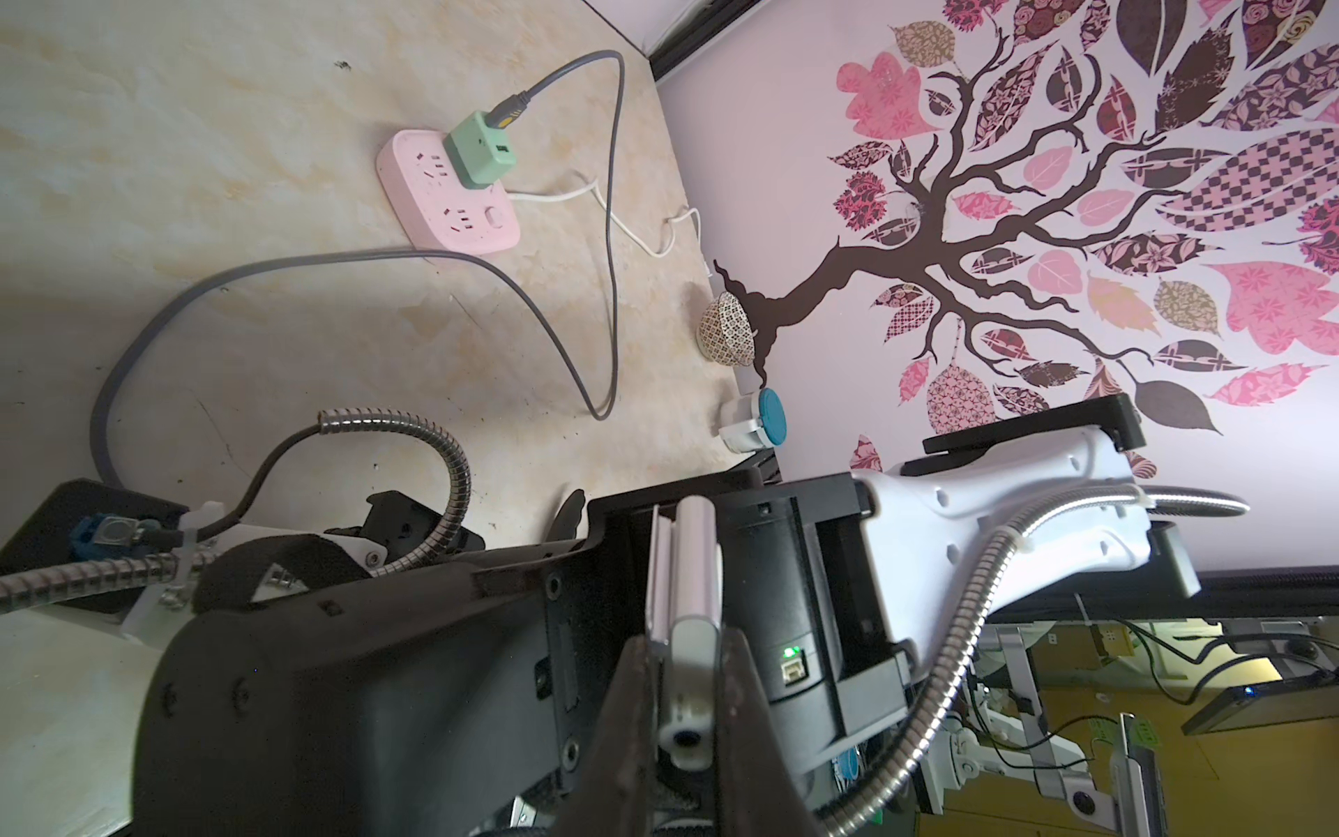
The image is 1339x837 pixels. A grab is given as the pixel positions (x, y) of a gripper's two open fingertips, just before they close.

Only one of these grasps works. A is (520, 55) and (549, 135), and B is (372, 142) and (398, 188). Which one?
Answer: A

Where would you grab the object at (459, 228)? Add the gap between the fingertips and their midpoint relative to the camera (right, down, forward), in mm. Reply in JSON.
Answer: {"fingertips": [[502, 84], [522, 131]], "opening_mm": 33, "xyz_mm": [-125, -211, 360]}

